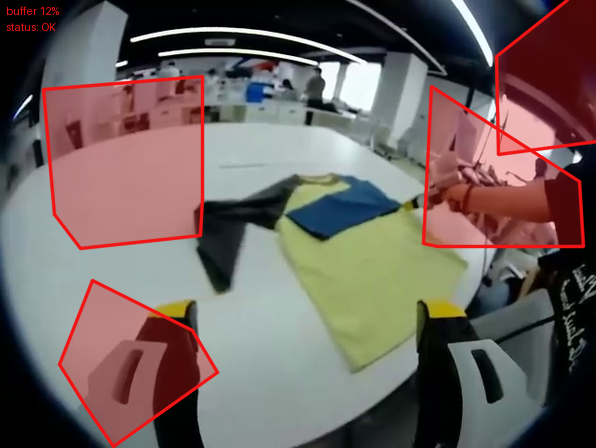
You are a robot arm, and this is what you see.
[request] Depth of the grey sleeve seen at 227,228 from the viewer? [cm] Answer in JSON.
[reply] {"estimate_cm": 31.6}
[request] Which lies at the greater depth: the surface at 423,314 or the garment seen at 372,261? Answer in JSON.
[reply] {"estimate": "garment seen at 372,261"}
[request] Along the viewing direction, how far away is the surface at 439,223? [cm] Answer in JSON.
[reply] {"estimate_cm": 48.8}
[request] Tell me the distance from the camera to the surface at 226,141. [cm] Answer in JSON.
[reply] {"estimate_cm": 69.4}
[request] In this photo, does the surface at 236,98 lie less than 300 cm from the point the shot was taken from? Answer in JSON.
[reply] {"estimate": true}
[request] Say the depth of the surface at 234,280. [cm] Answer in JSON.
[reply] {"estimate_cm": 24.5}
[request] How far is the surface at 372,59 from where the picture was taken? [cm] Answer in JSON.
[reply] {"estimate_cm": 374.4}
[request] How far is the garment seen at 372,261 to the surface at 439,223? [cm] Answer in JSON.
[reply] {"estimate_cm": 33.4}
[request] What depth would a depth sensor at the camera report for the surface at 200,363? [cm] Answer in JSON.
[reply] {"estimate_cm": 14.6}
